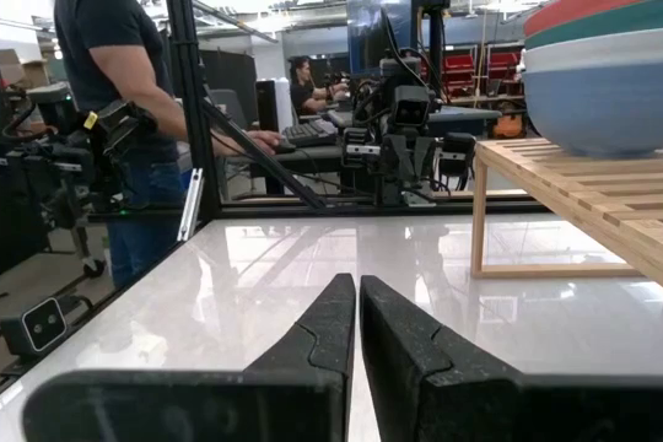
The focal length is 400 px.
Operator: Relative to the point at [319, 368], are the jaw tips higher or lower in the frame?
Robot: higher
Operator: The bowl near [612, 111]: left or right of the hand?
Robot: right
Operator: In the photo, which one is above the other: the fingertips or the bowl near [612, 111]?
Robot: the bowl near [612, 111]
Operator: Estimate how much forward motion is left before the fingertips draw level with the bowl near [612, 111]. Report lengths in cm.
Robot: approx. 22.3 centimeters
